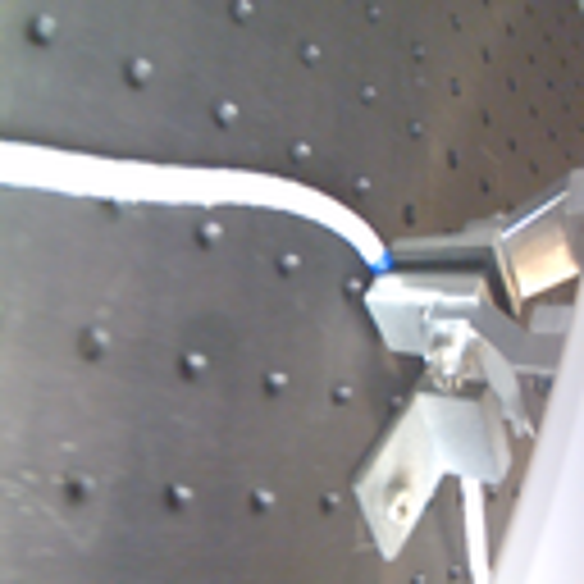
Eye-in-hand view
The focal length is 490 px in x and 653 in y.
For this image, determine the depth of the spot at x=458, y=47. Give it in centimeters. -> 19 centimeters
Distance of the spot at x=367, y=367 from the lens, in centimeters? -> 15 centimeters
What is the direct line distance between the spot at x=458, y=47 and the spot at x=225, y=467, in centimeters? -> 16 centimeters
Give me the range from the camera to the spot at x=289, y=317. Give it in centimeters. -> 13 centimeters
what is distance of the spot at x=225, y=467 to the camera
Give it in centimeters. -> 12 centimeters
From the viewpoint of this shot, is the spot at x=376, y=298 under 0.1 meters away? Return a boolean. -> false
